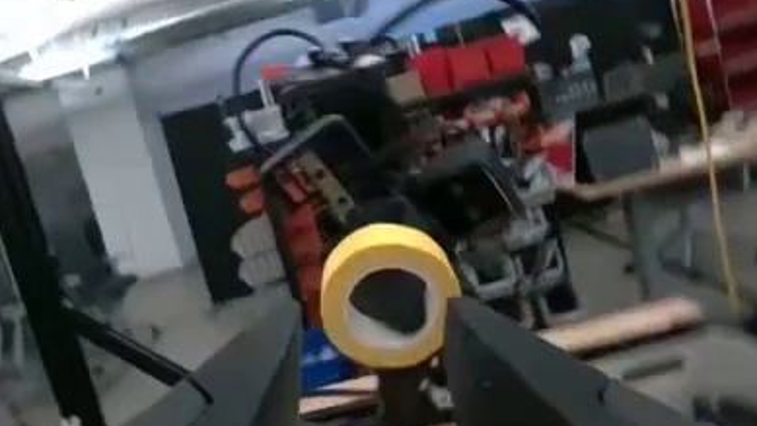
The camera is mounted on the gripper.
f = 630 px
Guess how far the yellow roll is from the lens. Tell me briefly.
Somewhere near 27.4 cm.
Tell me the sideways offset of the yellow roll relative to the end effector. Tell me briefly.
Looks like 2.1 cm to the right.
